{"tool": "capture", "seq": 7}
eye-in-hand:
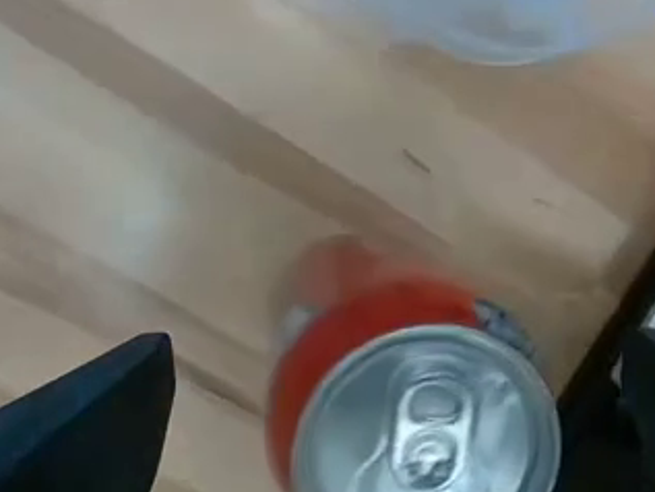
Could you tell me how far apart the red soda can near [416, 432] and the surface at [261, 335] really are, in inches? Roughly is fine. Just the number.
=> 5
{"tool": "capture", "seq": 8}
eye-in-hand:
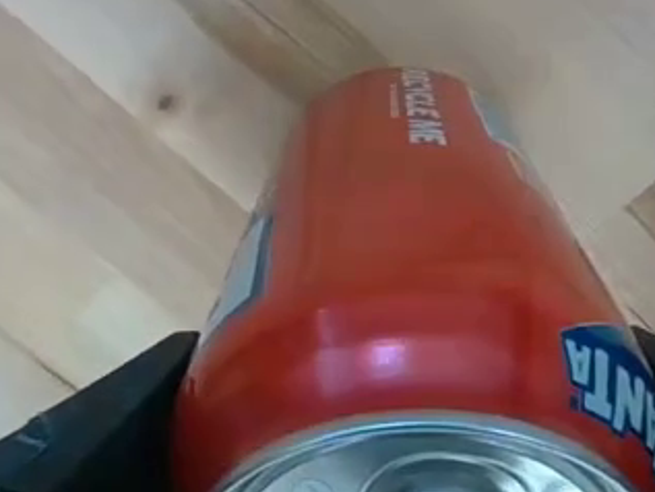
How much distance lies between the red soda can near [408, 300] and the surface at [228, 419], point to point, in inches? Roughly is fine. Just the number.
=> 1
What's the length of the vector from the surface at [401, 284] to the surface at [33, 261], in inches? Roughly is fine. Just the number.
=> 7
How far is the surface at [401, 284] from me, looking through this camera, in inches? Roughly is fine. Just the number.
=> 3
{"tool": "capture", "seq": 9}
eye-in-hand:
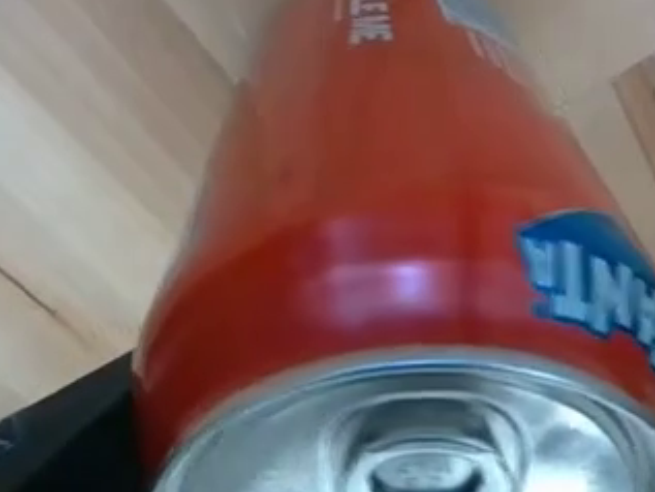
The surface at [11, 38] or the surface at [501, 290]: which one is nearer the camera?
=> surface at [501, 290]
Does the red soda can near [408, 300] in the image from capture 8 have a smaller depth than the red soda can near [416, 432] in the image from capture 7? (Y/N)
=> Y
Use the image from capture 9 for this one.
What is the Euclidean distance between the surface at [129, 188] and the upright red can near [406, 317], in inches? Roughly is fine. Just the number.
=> 5
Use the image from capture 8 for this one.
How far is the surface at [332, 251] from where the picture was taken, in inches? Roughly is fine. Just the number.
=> 3
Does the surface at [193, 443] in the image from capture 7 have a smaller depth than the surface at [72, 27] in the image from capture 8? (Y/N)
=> N
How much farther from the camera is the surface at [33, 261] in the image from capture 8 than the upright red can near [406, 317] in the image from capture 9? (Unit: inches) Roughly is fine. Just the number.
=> 6
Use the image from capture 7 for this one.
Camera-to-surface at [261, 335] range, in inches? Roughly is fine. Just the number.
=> 10
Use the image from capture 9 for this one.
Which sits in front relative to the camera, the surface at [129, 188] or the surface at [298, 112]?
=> surface at [298, 112]
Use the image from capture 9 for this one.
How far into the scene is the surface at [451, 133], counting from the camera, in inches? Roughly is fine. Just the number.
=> 3
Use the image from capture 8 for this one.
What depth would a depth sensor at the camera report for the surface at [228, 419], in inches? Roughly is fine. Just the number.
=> 3
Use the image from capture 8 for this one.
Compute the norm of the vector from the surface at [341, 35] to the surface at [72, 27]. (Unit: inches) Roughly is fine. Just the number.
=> 3
